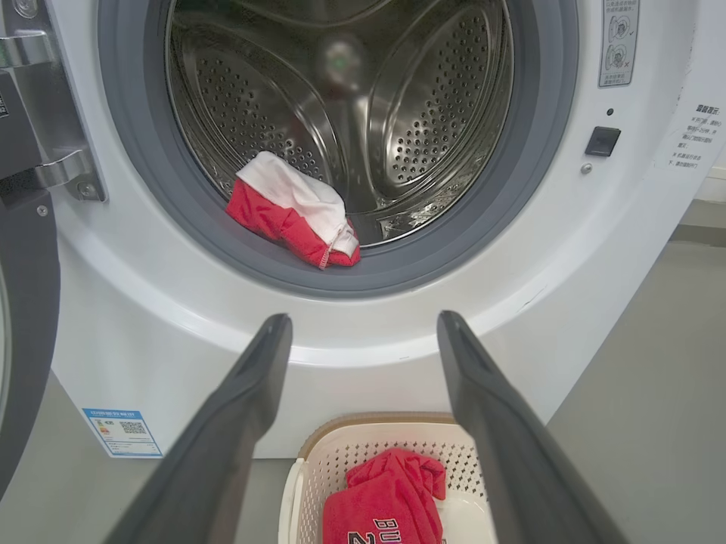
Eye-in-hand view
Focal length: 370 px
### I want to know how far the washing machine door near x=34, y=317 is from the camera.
I'd estimate 237 millimeters.

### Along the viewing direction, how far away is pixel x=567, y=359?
407 millimeters from the camera.

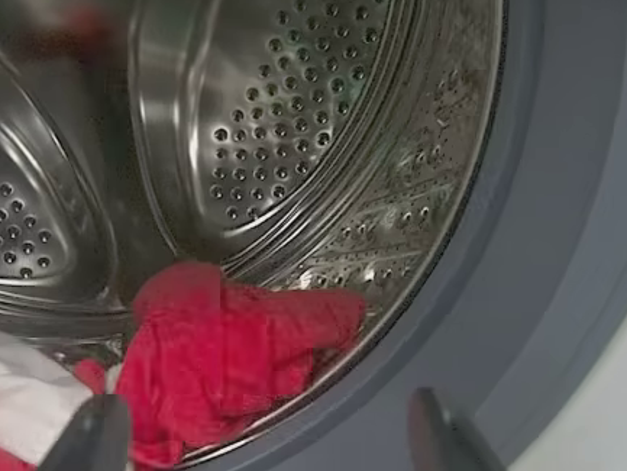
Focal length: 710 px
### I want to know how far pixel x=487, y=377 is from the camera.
I'd estimate 202 millimeters.

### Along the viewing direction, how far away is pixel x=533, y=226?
191 millimeters from the camera.

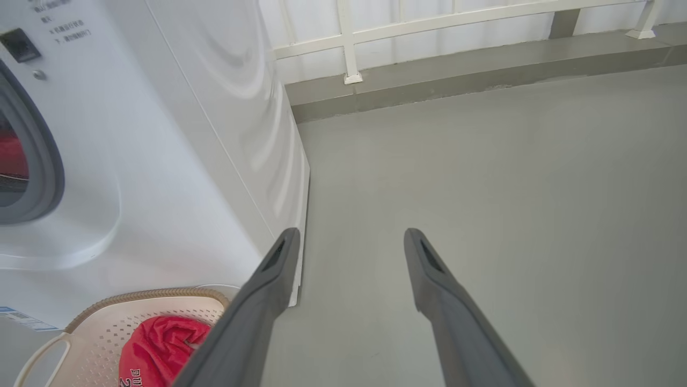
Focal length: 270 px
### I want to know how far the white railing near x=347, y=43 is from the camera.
I'd estimate 852 millimeters.

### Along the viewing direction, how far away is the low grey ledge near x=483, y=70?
861 millimeters from the camera.

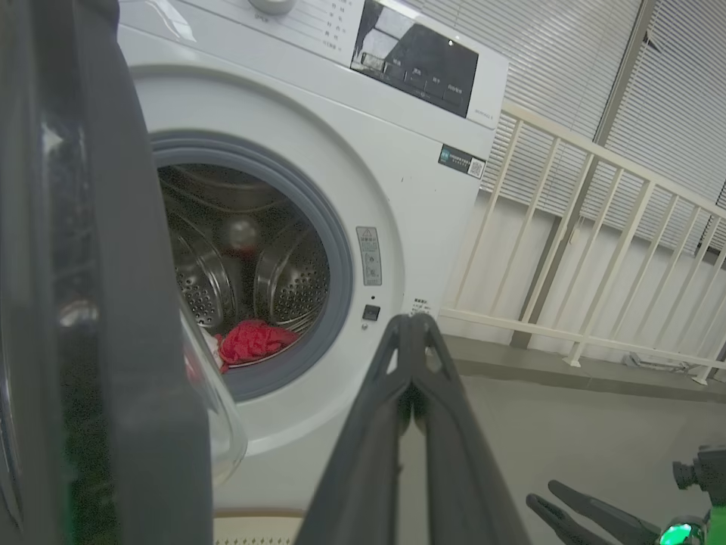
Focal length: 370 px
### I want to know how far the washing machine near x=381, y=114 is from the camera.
I'd estimate 418 millimeters.

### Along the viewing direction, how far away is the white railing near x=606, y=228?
1523 millimeters from the camera.

